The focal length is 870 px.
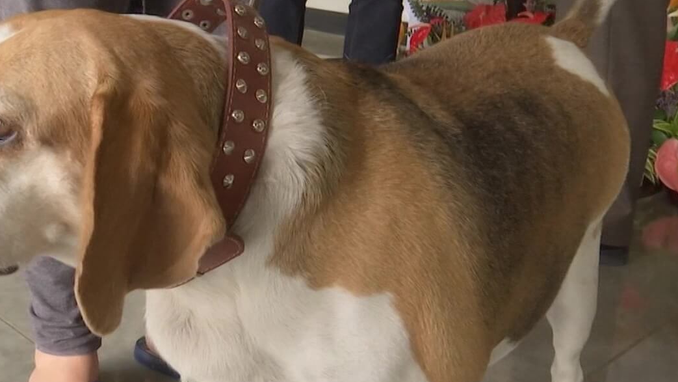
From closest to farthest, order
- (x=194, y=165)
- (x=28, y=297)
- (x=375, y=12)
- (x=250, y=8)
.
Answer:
(x=194, y=165) < (x=250, y=8) < (x=28, y=297) < (x=375, y=12)

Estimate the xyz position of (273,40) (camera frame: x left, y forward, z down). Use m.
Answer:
(0.08, 1.00, -0.17)

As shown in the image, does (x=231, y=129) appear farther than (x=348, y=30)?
No

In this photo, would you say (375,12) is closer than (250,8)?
No

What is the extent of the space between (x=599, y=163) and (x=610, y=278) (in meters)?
0.90

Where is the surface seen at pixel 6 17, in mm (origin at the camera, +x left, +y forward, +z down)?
(493, 1265, -256)

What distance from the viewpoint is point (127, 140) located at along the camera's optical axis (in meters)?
0.78

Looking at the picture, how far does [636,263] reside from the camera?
7.33 feet

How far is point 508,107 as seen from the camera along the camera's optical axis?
3.85 feet

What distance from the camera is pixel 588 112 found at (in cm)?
129

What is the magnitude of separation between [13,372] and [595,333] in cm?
116

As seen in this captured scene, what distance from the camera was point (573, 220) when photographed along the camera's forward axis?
125 centimetres

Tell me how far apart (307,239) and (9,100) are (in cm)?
32

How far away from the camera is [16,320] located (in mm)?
1725

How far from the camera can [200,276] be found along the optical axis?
911 millimetres

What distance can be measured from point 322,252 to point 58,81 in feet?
1.02

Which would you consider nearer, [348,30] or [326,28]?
[348,30]

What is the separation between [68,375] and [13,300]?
502mm

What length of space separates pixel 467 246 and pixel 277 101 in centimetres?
27

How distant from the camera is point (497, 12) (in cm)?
287

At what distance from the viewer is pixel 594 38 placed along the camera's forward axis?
2.04m

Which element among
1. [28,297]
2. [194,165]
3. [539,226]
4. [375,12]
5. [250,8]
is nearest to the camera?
[194,165]

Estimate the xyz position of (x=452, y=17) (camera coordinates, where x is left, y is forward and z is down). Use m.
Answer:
(-0.40, 3.08, -0.61)
